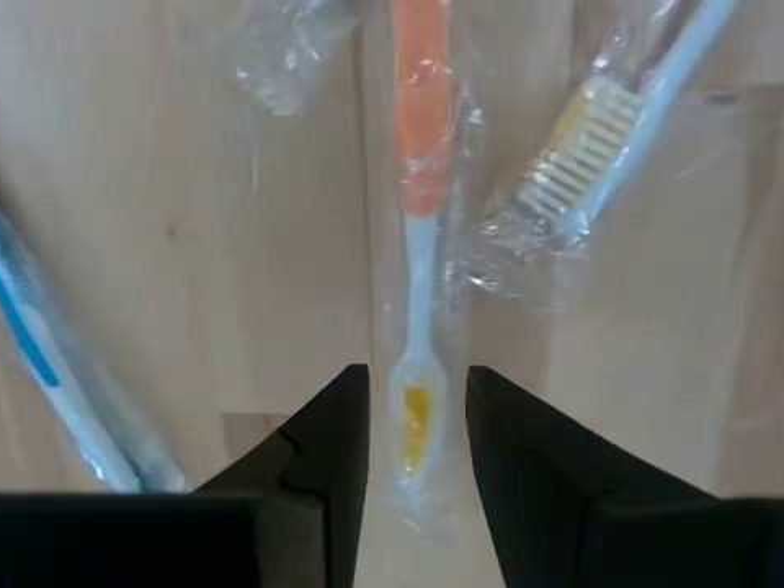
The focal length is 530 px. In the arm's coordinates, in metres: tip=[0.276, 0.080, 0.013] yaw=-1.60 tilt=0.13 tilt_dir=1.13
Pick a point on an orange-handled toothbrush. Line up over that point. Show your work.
Orange-handled toothbrush: at (412, 245)
Spot straight below the gripper: (421, 339)
Error right in the image ≈ -0.003 m
Error up in the image ≈ 0.024 m
Image right, in the arm's axes = (cos(yaw), sin(yaw)) = (cos(-1.60), sin(-1.60)) = (-0.029, -1.000)
Image up, in the arm's axes = (-sin(yaw), cos(yaw)) = (1.000, -0.029)
Move = error right * image right + error up * image up = -0.003 * (-0.029, -1.000) + 0.024 * (1.000, -0.029) = (0.024, 0.002) m
New position = tip + move = (0.276, 0.080) + (0.024, 0.002) = (0.300, 0.082) m
Length of the move = sqrt(0.024^2 + 0.002^2) = 0.024 m
Lined up before moving (within 0.02 m)? 0.024 >= 0.02, so no
